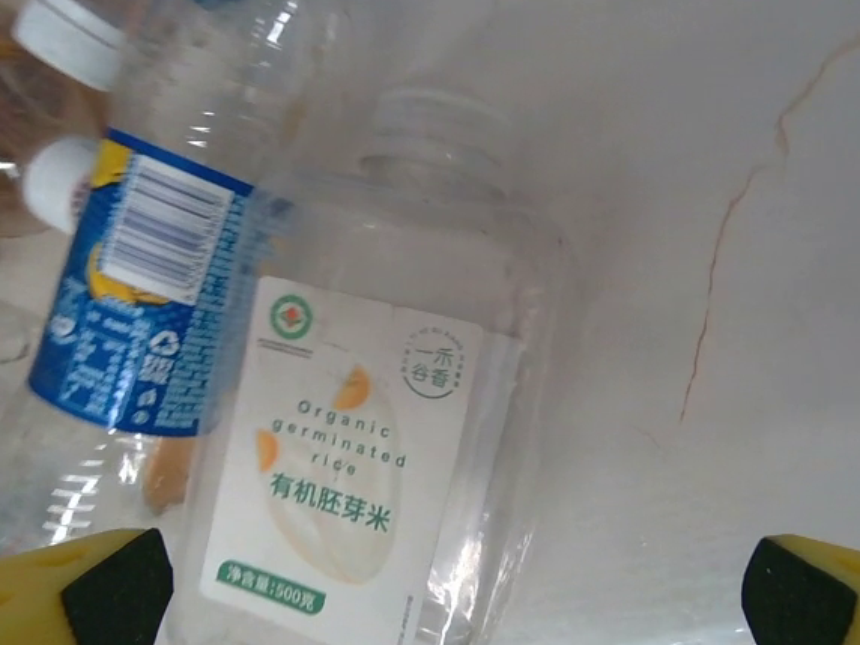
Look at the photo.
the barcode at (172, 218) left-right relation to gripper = Left.
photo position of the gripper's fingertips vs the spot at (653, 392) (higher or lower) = Lower.
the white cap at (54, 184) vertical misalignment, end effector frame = 1.4 inches up.
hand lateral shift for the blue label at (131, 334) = 3.4 inches to the left.
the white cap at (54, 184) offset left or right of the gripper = 4.9 inches to the left.
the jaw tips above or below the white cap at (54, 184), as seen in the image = Below.
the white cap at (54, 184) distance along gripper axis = 4.5 inches.
